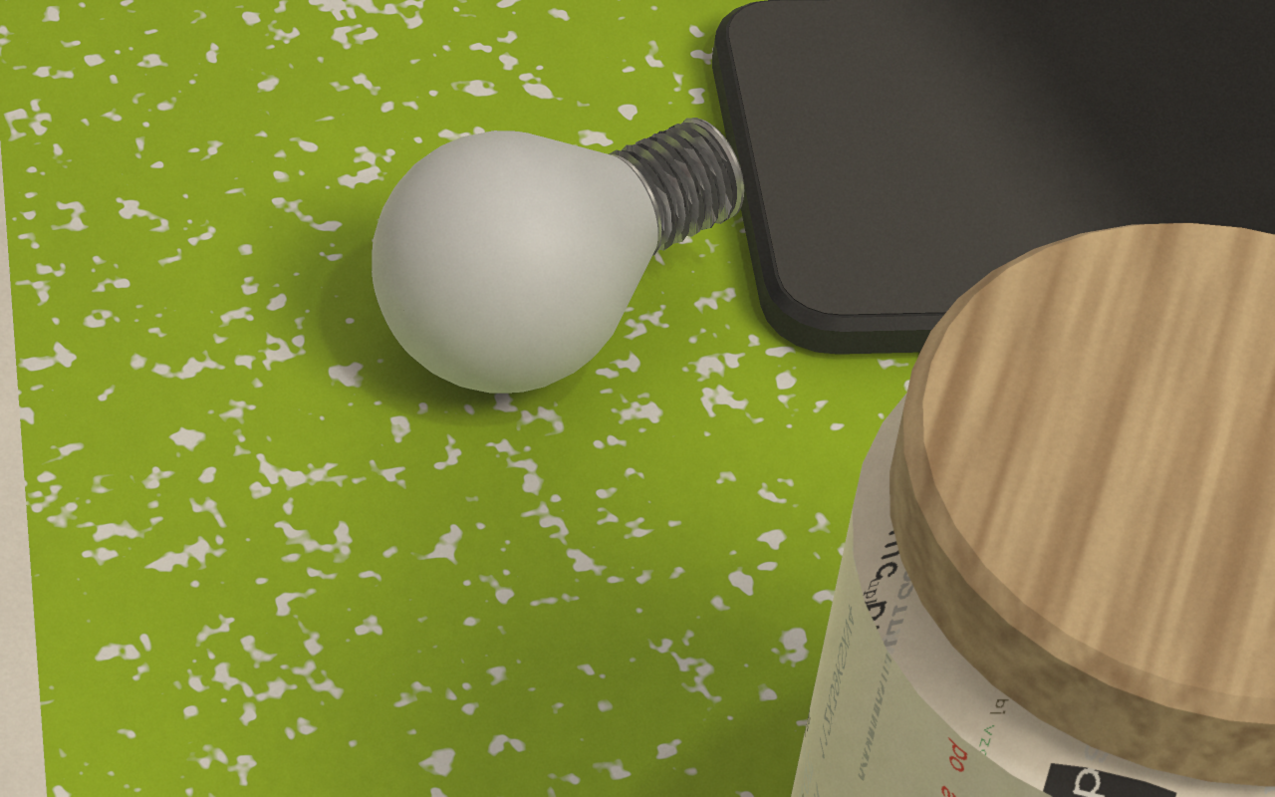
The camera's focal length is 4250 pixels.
> Kindly provide the distance between point (1171,45) and the bulb at (537,246). (Unit: meters) A rough figure will do.
0.14
> Give me the direct distance from point (1049,176) to point (608,454). (Unit: meters) A rough figure will do.
0.09
> How much distance separates the camera from the bulb at (537,246), in meters? A rough figure will do.
0.61
> Please determine how far apart point (945,87) and point (1202,86) are. (Unit: meters) A rough figure will do.
0.04
> How far into the scene is point (1055,6), counting from the camera, in meters? A rough figure will do.
0.70
